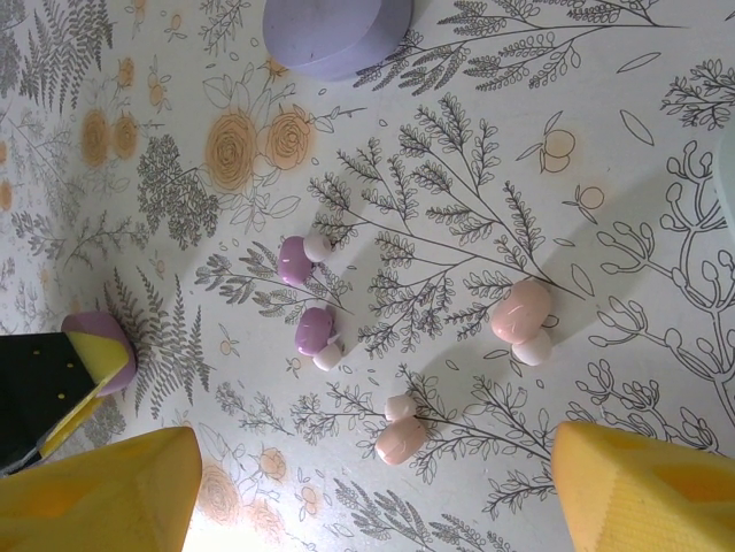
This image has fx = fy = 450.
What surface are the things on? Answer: They are on a white surface printed with leaves and orange flowers.
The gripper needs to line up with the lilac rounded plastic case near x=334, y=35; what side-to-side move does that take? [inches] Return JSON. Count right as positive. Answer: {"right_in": -0.5}
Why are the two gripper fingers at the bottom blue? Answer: They aren't blue; the two fingers at the bottom are yellow.
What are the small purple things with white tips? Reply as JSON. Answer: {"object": "earbuds"}
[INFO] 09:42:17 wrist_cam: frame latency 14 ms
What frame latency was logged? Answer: The logged frame latency was 14 ms.
